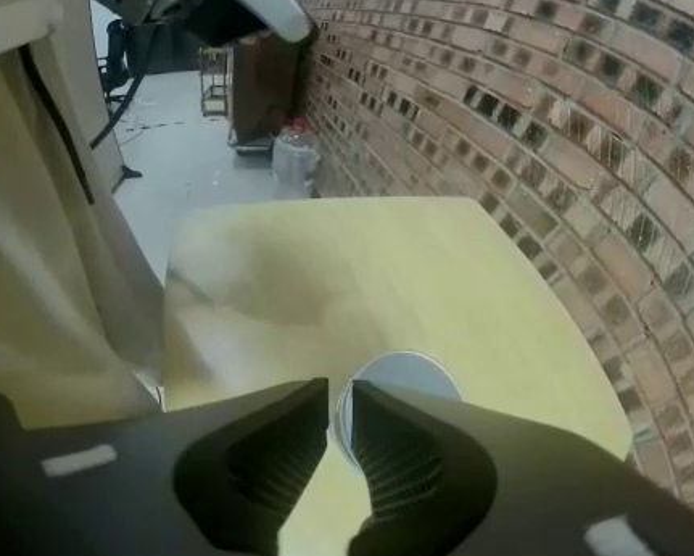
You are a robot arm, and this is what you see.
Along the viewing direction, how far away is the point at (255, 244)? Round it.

30 centimeters.

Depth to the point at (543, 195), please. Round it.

38 centimeters.

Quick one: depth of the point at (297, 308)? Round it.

26 centimeters.

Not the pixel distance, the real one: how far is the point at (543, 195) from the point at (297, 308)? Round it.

48 centimeters.

